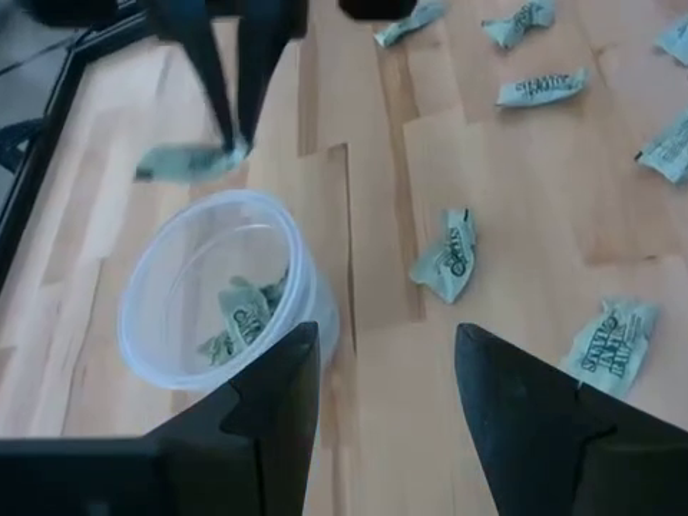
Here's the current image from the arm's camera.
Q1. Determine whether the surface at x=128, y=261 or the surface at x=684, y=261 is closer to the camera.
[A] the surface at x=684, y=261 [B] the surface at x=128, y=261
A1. A

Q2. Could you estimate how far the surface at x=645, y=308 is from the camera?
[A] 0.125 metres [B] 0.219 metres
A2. B

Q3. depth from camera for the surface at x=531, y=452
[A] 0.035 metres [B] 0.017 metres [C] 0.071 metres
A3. C

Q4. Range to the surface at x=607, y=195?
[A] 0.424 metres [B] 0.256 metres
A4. B

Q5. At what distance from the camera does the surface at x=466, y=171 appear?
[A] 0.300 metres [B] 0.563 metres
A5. A

